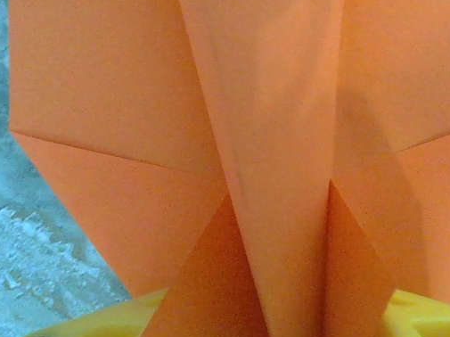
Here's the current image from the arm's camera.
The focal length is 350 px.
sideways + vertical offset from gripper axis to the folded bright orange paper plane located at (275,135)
0 mm to the left and 45 mm up, roughly.

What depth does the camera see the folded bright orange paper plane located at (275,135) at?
Somewhere near 78 mm.

